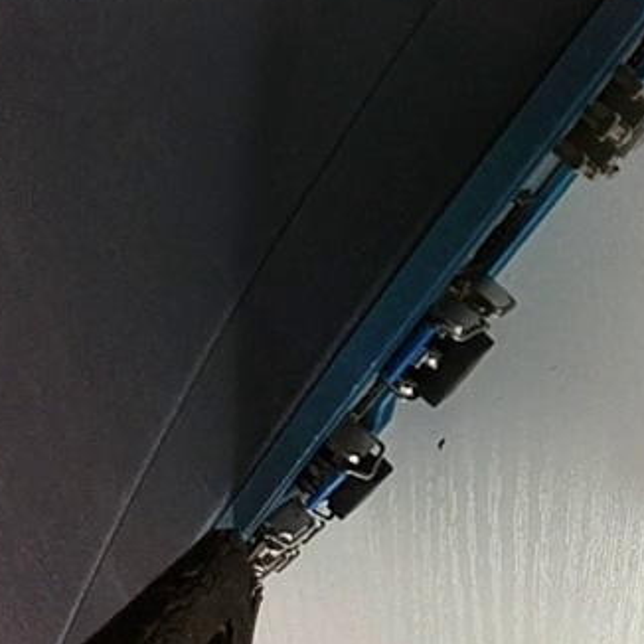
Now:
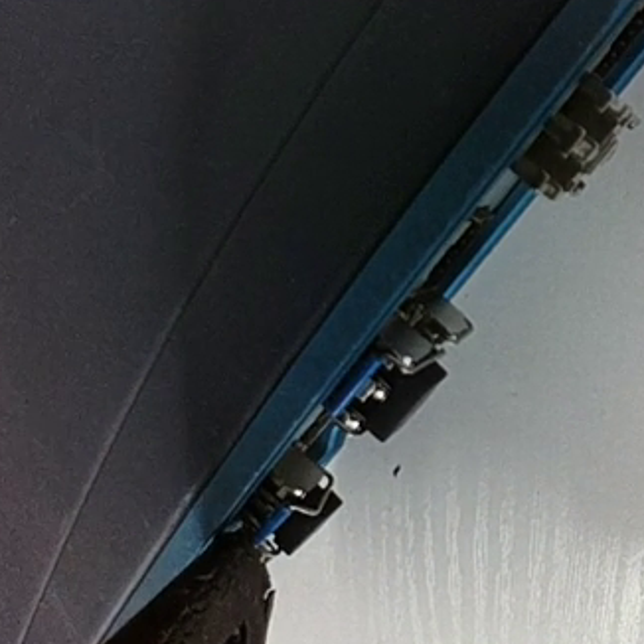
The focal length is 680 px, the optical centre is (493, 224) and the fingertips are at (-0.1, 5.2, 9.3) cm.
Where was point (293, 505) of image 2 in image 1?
[348, 470]
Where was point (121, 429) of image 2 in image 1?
[185, 401]
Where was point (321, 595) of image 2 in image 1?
[365, 566]
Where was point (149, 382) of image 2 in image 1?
[214, 353]
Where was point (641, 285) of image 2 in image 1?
out of view
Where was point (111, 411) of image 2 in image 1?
[176, 384]
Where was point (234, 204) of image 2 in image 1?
[302, 181]
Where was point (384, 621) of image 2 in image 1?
[426, 591]
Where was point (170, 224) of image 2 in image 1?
[240, 201]
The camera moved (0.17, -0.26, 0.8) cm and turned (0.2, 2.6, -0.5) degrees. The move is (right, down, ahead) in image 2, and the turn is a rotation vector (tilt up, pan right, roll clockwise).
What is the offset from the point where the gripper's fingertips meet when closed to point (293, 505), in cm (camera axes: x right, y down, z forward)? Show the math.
Match in image 1: (348, 470)
Lens distortion: too large to triangulate
Depth by eye ~ 8.8 cm
Right of the camera ~ -2.8 cm
Down from the camera ~ 4.0 cm
From the fingertips = (right, down, depth) - fingertips = (-2.8, 4.0, 8.8) - (-0.1, 5.2, 9.3) = (-2.7, -1.2, -0.5) cm
Between the fingers? maybe
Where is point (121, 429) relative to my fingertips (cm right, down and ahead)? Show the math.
Match in image 1: (185, 401)
Lens distortion: too large to triangulate
Depth by eye ~ 8.9 cm
Right of the camera ~ -5.6 cm
Down from the camera ~ 3.1 cm
From the fingertips = (right, down, depth) - fingertips = (-5.6, 3.1, 8.9) - (-0.1, 5.2, 9.3) = (-5.5, -2.1, -0.4) cm
Between the fingers? no
